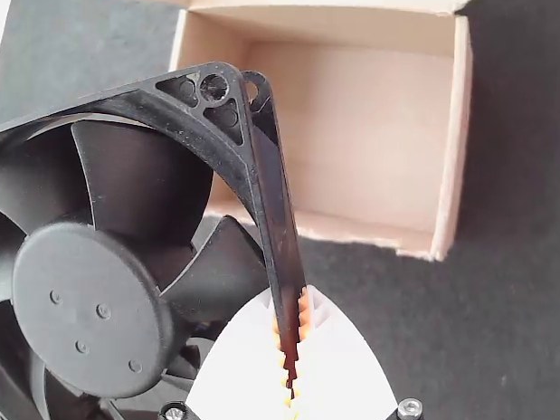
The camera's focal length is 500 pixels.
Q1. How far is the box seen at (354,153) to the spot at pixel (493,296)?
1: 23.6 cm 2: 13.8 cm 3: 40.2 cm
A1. 2: 13.8 cm

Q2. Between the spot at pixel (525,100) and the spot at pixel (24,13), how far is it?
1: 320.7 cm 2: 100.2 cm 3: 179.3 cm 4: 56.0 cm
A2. 4: 56.0 cm

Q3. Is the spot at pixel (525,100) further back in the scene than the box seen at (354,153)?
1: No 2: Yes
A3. 1: No

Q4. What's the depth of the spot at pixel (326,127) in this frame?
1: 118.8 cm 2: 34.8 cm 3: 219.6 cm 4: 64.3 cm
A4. 2: 34.8 cm

